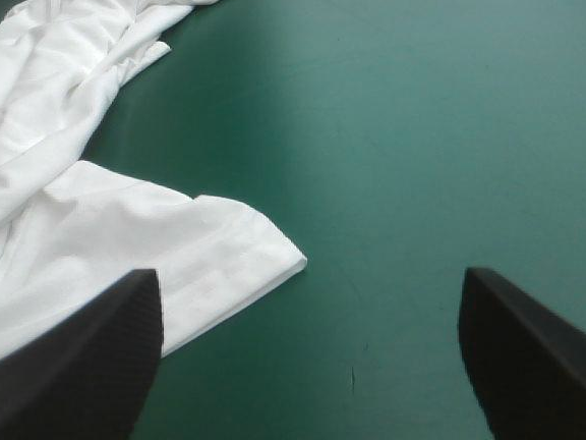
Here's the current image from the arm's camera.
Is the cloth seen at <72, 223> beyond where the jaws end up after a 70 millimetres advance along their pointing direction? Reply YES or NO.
YES

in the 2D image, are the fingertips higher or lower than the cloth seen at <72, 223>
lower

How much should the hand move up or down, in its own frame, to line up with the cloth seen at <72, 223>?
down by 53 millimetres

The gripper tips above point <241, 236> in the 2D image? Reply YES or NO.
NO

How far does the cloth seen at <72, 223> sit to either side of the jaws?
left by 129 millimetres

